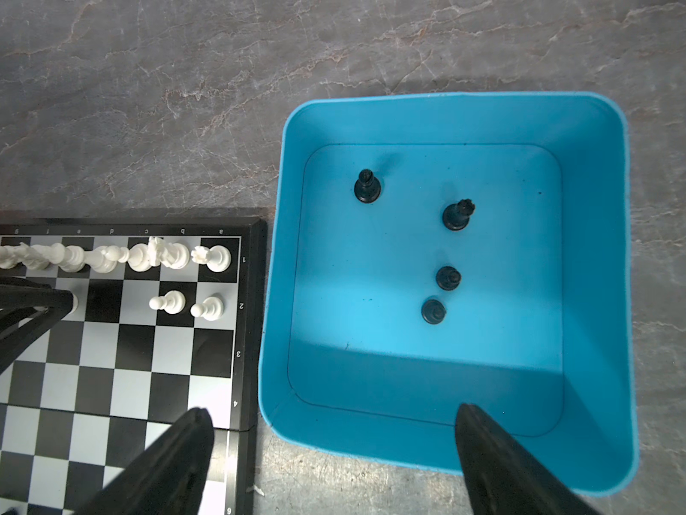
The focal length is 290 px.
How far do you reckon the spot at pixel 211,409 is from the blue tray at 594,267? about 25.3 centimetres
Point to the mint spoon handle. No mint spoon handle in view, so I can't say.
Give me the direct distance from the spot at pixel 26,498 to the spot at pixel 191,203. about 24.2 centimetres
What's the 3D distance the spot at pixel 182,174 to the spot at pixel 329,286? about 15.5 centimetres
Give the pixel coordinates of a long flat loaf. I don't see the long flat loaf anywhere in the frame.
